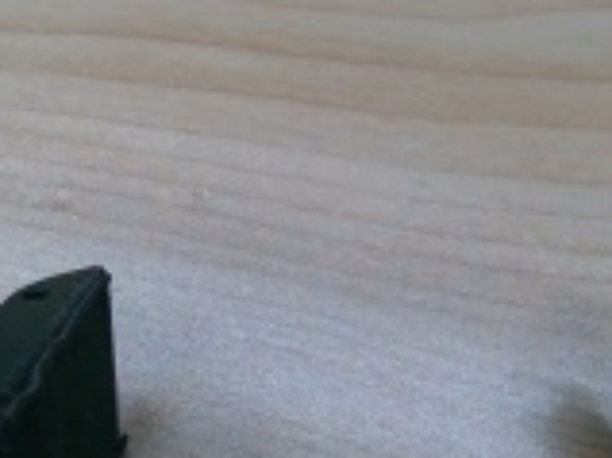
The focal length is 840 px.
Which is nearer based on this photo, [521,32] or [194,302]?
[194,302]

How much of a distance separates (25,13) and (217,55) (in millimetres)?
35

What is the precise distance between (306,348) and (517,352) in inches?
1.13

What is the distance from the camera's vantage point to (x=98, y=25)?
0.476 ft

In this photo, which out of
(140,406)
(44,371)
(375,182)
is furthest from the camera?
(375,182)

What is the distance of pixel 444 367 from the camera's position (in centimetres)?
11.1

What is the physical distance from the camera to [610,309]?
116 millimetres

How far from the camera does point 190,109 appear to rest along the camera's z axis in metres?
0.135

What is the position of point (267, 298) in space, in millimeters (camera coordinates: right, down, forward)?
(-5, 10, 116)

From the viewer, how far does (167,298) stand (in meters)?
0.116

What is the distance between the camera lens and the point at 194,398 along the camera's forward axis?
0.108 m

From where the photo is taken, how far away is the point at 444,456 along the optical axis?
0.341ft

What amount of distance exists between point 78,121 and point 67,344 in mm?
64

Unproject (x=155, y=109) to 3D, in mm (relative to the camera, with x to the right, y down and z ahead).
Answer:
(-24, -19, 135)

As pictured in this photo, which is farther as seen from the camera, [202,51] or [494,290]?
[202,51]

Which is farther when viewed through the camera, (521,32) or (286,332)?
(521,32)

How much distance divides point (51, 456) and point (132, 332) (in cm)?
4.2

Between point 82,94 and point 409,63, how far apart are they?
53mm

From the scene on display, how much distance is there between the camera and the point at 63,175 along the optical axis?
0.127 metres

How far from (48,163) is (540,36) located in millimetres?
84

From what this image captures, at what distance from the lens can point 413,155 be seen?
0.131 m

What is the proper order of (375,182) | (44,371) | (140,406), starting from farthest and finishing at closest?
(375,182) > (140,406) > (44,371)

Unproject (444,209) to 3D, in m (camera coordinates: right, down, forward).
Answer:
(0.020, -0.003, 0.125)
